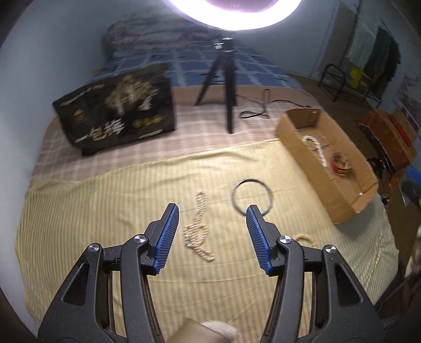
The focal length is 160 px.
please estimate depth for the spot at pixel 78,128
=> around 0.229 meters
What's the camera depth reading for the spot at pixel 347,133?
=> around 1.010 meters
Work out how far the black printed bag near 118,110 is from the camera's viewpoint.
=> around 0.249 meters
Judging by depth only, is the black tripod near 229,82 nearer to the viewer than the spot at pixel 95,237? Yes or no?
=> no
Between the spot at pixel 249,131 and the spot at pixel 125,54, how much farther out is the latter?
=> around 0.350 meters
